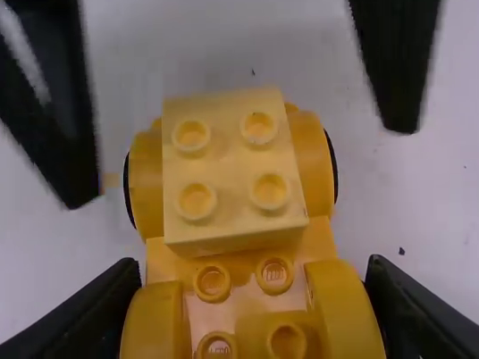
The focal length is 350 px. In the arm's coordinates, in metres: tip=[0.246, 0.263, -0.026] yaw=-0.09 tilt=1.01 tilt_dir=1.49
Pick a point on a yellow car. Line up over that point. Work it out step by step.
Yellow car: pixel (232, 199)
Where the gripper would land: (252, 277)
Offset right in the picture ≈ -0.003 m
Offset up in the picture ≈ 0.012 m
Picture right, in the arm's axes = (cos(yaw), sin(yaw)) = (cos(-0.09), sin(-0.09)) = (0.996, -0.090)
Picture up, in the arm's axes = (-sin(yaw), cos(yaw)) = (0.090, 0.996)
Move = offset right × picture right + offset up × picture up = -0.003 × (0.996, -0.090) + 0.012 × (0.090, 0.996) = (-0.002, 0.012) m
Goal = tip + move = (0.246, 0.263) + (-0.002, 0.012) = (0.244, 0.275) m
Distance to move = √((-0.002)² + 0.012²) = 0.012 m
Lined up before moving (within 0.02 m)? 0.012 < 0.02, so yes
